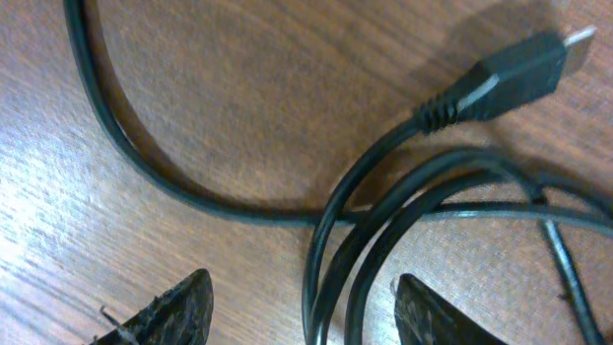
How much distance separates the camera from point 564,210?
112 millimeters
Range to point 174,153?
124 millimeters
How far is point 564,210 away from point 291,306?
107 millimeters
Depth to point 142,236, please.
131 millimeters
Point 238,326: less than 80 millimeters from camera?
no
